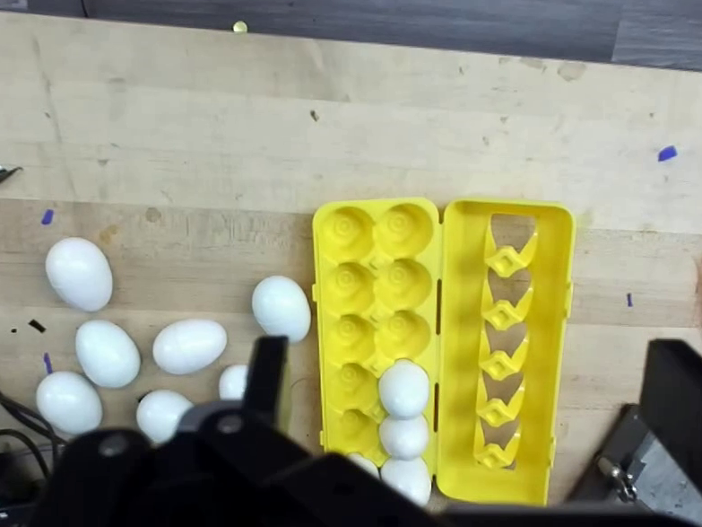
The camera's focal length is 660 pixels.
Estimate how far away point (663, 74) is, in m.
0.538
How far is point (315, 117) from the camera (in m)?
0.522
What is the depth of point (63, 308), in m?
0.559
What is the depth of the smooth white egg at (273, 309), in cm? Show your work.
True size: about 4.7 cm
Opposite edges: (252, 309), (309, 309)
Apparent size = 309 - 252 = 57 px
Depth = focal length * true size / apparent size = 660 * 4.7 / 57 = 54.4 cm
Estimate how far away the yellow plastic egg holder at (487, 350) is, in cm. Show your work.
True size: about 20.4 cm
Opposite edges: (319, 343), (561, 354)
Apparent size = sqrt((561 - 319)^2 + (354 - 343)^2) = 242 px
Depth = focal length * true size / apparent size = 660 * 20.4 / 242 = 55.6 cm
